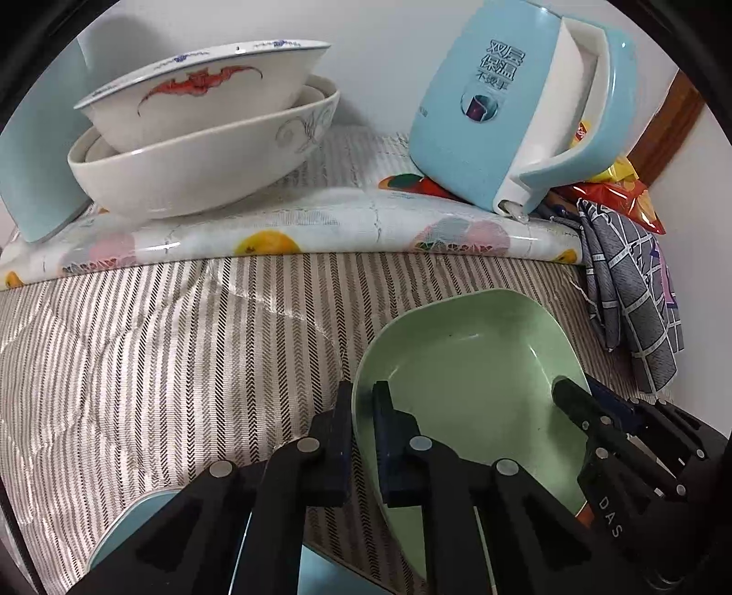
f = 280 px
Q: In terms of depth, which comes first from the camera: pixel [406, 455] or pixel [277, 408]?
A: Pretty sure it's pixel [406, 455].
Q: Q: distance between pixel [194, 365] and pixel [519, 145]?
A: I get 24.6 cm.
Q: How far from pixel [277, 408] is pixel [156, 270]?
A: Roughly 11.4 cm in a straight line.
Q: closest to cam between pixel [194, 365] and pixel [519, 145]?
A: Pixel [194, 365], it seems.
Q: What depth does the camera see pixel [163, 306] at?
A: Roughly 13.1 cm from the viewpoint.
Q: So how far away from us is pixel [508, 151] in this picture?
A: That's 15.7 cm.
